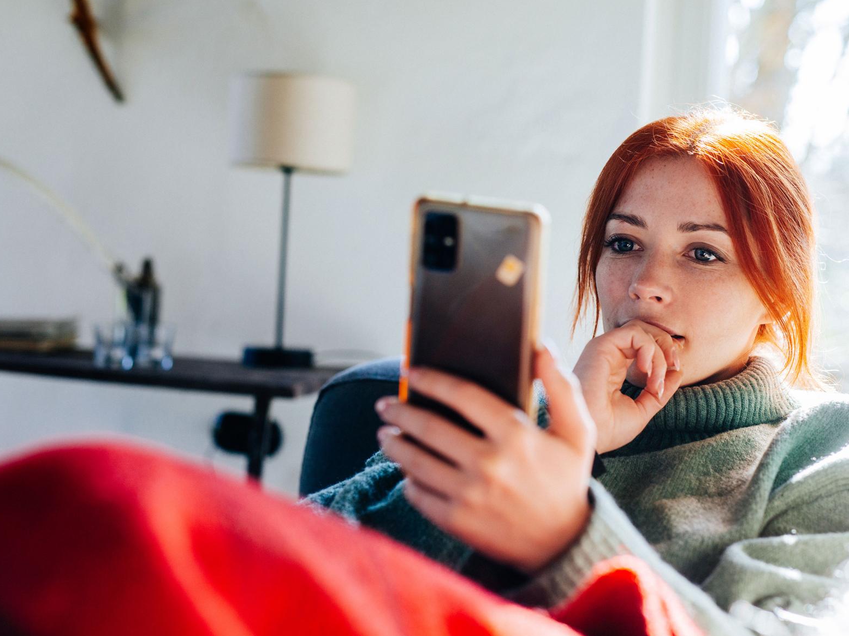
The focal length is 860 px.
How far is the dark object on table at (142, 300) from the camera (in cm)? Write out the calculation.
Edges: (142, 260), (154, 331)
Physical span ≈ 19.3 cm
Span in pixels = √((154 − 142)² + (331 − 260)²) = 72 px
Distance = focal length × physical span ÷ span in pixels = 860 × 19.3 ÷ 72 = 230.5 cm
